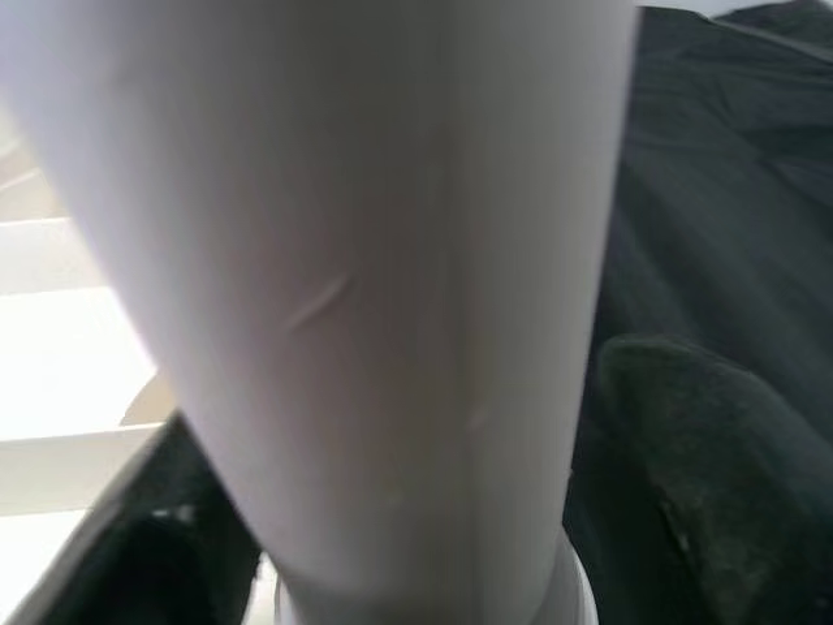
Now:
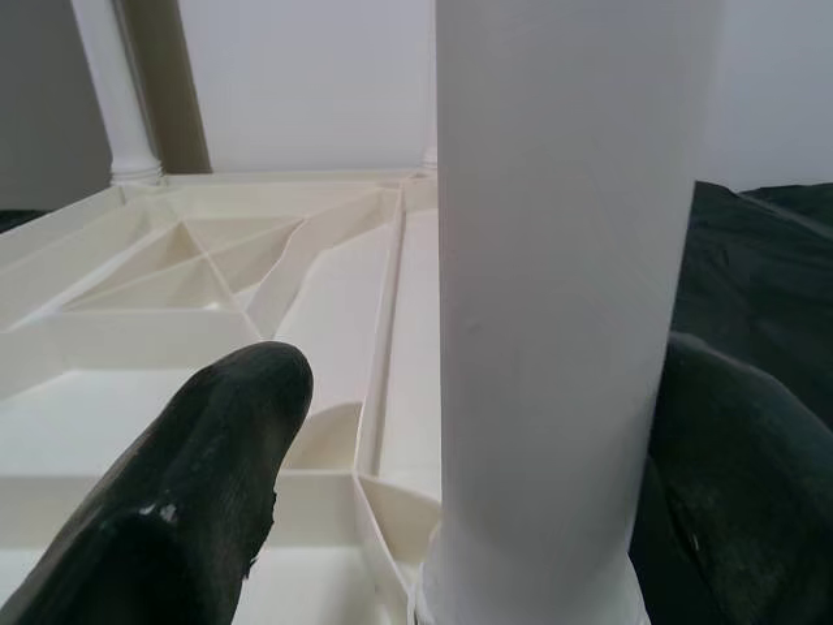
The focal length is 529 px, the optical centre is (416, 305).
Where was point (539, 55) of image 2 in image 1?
out of view
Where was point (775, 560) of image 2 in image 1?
on the gripper
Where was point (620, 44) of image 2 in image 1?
out of view
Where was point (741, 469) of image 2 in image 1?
on the gripper
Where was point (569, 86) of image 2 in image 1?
out of view
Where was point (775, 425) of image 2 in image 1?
on the gripper
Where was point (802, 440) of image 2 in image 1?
on the gripper
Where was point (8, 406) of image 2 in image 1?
out of view
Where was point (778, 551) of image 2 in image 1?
on the gripper
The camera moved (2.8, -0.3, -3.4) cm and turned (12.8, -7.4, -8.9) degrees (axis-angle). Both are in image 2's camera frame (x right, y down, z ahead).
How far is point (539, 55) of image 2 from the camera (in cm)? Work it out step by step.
In image 1: out of view, so can't triangulate
Depth by eye ~ 5.9 cm
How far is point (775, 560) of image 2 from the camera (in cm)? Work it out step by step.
In image 1: it moves with the camera, so can't triangulate
Depth by eye ~ 6.1 cm
